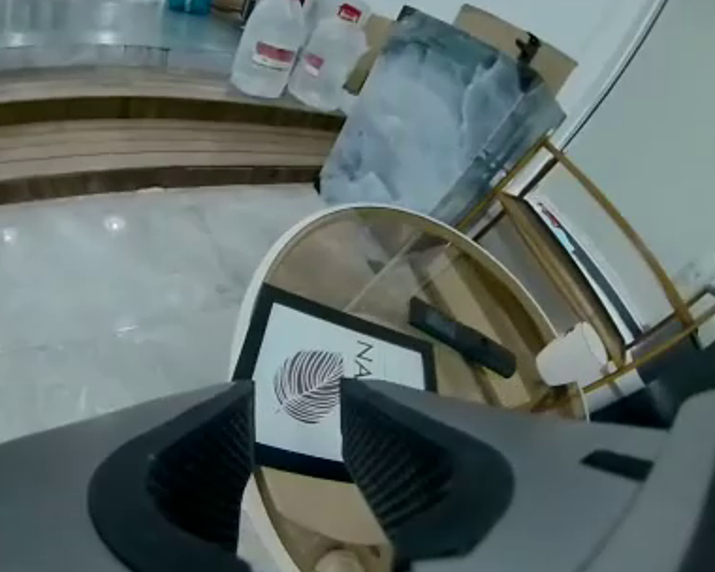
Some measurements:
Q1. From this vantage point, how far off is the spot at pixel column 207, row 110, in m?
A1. 0.931 meters

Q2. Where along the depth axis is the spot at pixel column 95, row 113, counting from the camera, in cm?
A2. 63.6 centimeters

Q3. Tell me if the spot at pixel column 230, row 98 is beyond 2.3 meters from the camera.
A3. nope

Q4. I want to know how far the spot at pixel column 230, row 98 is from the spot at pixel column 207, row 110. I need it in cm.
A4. 12.2 centimeters

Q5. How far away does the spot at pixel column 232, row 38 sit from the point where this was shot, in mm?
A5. 1300 millimeters

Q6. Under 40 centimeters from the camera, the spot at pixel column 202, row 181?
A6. nope

